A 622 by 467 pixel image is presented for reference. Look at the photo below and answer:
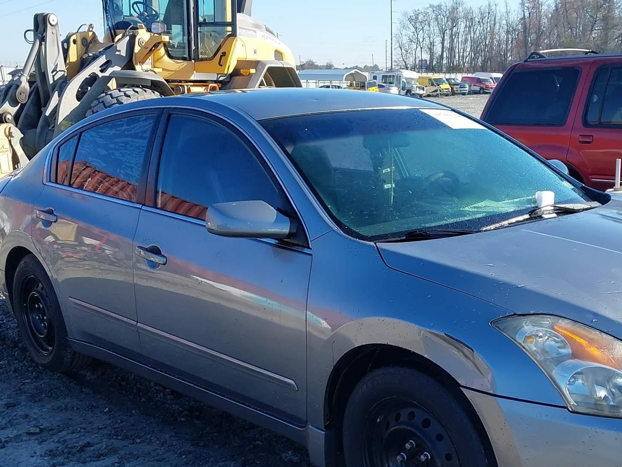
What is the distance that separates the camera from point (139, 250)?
4.42 m

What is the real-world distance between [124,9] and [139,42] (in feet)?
4.77

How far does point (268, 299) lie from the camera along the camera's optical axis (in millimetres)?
3673

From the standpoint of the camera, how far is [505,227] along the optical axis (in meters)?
3.66

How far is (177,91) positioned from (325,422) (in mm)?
10939

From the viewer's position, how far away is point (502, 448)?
2.76 meters

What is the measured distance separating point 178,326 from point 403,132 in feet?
4.77

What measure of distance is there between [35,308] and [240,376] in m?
2.28

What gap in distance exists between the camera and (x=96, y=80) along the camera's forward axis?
42.6 feet

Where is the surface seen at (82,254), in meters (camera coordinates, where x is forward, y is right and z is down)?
(4.90, -1.25, 0.12)

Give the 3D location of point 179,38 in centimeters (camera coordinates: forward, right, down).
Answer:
(1401, -203, -303)

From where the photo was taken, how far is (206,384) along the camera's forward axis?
4118 mm

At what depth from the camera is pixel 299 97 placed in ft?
15.0

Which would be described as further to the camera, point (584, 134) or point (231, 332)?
point (584, 134)

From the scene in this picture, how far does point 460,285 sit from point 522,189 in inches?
49.8

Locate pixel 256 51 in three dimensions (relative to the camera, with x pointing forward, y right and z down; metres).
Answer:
(14.60, -0.88, -2.97)

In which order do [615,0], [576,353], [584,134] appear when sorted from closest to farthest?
[576,353] < [584,134] < [615,0]

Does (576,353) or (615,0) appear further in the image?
(615,0)

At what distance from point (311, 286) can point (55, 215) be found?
2251 millimetres

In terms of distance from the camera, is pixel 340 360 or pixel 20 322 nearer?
pixel 340 360

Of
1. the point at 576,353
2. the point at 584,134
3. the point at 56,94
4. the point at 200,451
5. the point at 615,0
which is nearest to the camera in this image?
the point at 576,353

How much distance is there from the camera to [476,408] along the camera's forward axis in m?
2.84

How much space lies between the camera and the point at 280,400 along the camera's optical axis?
146 inches
